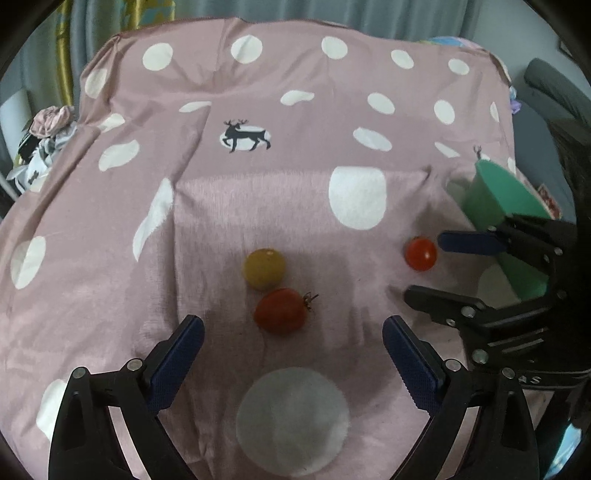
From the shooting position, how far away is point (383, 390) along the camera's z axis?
11.9 cm

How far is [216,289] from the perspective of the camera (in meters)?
0.140

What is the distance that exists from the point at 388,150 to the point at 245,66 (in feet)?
1.089

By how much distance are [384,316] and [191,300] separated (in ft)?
0.429

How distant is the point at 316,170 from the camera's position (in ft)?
0.634

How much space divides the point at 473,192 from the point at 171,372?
29.9 centimetres

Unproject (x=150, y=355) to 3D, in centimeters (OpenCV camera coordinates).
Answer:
(-5.7, 4.1, 7.1)

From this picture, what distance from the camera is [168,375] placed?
6.8cm

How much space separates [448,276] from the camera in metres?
0.167

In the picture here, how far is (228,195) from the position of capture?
171mm

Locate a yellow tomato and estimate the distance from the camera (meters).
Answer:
[264,268], 0.142 meters

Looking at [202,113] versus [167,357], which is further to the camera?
[202,113]

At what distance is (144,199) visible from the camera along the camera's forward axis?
187 mm

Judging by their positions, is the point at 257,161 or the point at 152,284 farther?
the point at 257,161

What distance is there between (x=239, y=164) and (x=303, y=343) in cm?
19.0

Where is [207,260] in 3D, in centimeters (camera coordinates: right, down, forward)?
(-5.9, 0.6, 14.8)

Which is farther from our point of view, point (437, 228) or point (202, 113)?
point (202, 113)

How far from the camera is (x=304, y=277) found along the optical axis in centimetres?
16.3
